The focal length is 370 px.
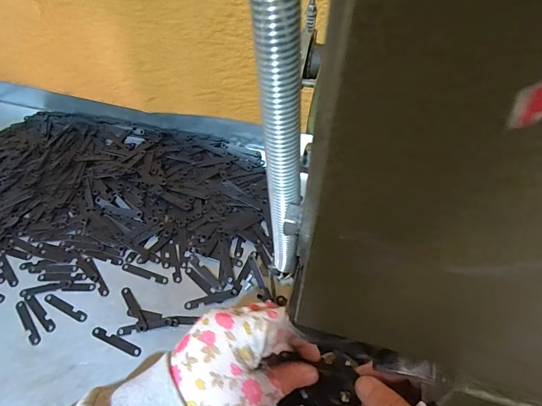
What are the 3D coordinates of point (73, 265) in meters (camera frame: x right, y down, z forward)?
(-0.209, 0.066, 0.370)

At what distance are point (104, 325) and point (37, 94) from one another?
36.0 cm

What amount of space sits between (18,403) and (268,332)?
0.234 m

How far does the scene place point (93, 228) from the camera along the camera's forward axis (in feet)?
1.289

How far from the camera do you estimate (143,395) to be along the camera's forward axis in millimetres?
228

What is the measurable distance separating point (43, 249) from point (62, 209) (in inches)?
2.05

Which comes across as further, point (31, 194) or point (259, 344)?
point (31, 194)

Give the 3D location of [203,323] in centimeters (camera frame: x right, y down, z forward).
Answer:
(-4.7, 8.3, 24.8)

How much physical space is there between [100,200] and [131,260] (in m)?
0.090

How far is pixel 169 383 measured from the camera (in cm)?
22.7

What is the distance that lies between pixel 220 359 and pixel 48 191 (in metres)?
0.324

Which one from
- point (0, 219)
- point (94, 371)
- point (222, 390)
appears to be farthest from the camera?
point (0, 219)

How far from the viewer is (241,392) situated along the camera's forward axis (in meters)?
0.232

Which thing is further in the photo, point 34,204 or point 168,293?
point 34,204

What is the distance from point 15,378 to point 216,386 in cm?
21.2

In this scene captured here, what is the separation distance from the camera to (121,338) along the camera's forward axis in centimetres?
32.8

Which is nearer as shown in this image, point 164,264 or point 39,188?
point 164,264

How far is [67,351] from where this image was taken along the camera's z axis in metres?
0.322

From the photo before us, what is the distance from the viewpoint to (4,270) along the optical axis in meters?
0.367

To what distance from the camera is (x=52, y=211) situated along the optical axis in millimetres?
407

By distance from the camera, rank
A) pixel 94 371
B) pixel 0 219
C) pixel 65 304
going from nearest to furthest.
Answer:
pixel 94 371 < pixel 65 304 < pixel 0 219

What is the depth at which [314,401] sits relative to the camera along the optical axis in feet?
0.978

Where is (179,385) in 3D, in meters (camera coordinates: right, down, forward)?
(-0.057, 0.114, 0.224)
